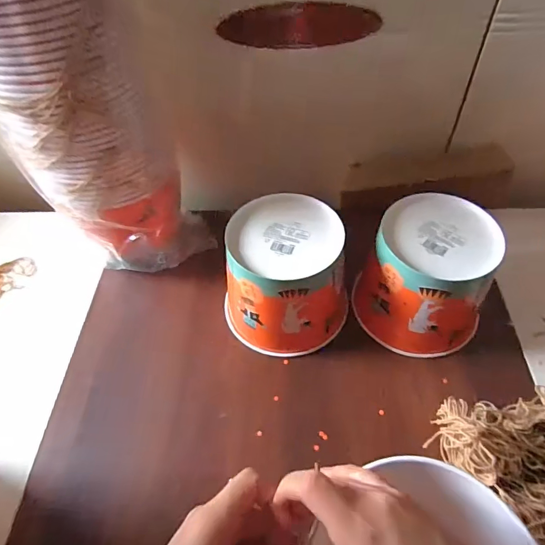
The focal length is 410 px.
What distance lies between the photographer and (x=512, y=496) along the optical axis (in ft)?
1.265

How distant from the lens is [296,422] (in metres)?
0.467

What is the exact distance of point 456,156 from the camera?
2.017ft

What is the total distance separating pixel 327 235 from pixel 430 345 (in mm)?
181

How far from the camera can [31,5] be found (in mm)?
337

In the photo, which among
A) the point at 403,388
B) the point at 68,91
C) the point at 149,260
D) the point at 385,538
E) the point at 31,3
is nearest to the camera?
the point at 385,538

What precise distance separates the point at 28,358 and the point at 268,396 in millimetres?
387

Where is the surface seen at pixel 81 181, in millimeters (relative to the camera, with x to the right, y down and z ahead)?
(-211, -101, 464)

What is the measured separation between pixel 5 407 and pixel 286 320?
0.451m

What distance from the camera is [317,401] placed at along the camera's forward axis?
0.484 meters

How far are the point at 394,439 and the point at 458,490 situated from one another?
0.157m

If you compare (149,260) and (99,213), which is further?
(149,260)

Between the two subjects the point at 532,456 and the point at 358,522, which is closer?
the point at 358,522

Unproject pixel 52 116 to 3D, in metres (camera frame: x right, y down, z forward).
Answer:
(-0.210, -0.149, 0.402)

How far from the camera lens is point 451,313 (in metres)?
0.456

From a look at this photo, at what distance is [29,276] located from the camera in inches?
24.69

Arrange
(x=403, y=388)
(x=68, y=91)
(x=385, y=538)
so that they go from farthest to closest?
1. (x=403, y=388)
2. (x=68, y=91)
3. (x=385, y=538)

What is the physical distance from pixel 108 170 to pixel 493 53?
72.3 centimetres

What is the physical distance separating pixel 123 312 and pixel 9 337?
198mm

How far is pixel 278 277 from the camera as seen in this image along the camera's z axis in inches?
16.96

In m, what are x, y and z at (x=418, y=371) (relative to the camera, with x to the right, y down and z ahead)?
(0.178, 0.121, 0.491)

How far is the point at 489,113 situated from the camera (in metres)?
0.792
